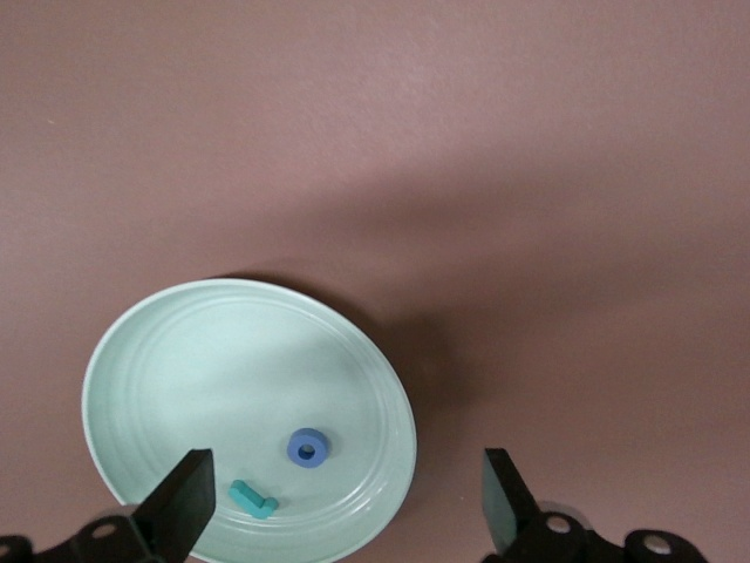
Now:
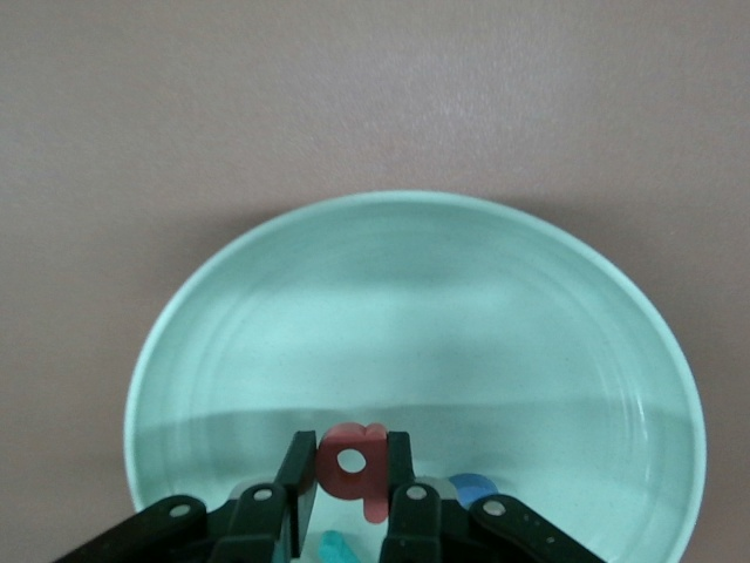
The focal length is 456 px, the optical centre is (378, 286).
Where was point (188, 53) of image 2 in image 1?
[66, 225]
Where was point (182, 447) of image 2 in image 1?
[127, 446]
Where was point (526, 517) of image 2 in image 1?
on the gripper
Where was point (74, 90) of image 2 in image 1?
[12, 259]
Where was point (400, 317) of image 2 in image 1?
[227, 345]
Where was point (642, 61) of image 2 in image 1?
[312, 171]
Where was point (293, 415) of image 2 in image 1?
[188, 414]
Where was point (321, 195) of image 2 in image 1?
[163, 285]
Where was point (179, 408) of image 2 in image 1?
[119, 424]
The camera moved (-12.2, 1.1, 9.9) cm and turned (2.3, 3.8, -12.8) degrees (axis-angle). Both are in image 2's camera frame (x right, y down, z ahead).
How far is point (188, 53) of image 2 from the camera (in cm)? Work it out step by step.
In image 1: (66, 225)
Lens distortion: small
Corrected for the turn = (66, 225) rotated by (-2.3, -3.8, 12.8) degrees = (43, 167)
Parallax in x = 43 − 188 = -145 px
Pixels from centre = 43 − 378 = -335 px
Depth = (focal length × move right − pixels from centre × move ahead) ÷ parallax = (456 × (-12.2) − (-335) × 9.9) ÷ (-145) = (-5563.2 − (-3316.5)) ÷ (-145) = -2246.7 ÷ (-145) = 15.5 cm
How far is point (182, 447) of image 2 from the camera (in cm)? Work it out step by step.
In image 1: (127, 446)
Lens distortion: small
Corrected for the turn = (127, 446) rotated by (-2.3, -3.8, 12.8) degrees = (49, 407)
Parallax in x = 49 − 182 = -133 px
Pixels from centre = 49 − 378 = -329 px
Depth = (focal length × move right − pixels from centre × move ahead) ÷ parallax = (456 × (-12.2) − (-329) × 9.9) ÷ (-133) = (-5563.2 − (-3257.1)) ÷ (-133) = -2306.1 ÷ (-133) = 17.3 cm
